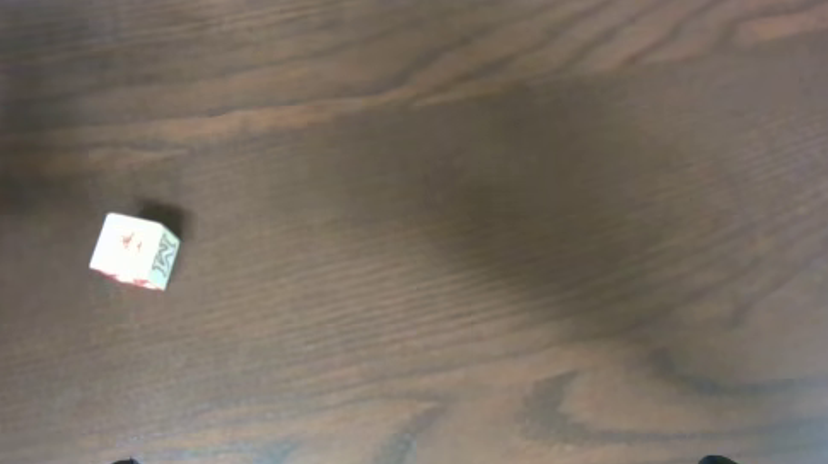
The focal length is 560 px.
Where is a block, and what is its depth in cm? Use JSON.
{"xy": [137, 246], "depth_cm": 28.4}
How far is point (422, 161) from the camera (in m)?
0.34
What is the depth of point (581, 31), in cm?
36.4
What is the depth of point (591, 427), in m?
0.31
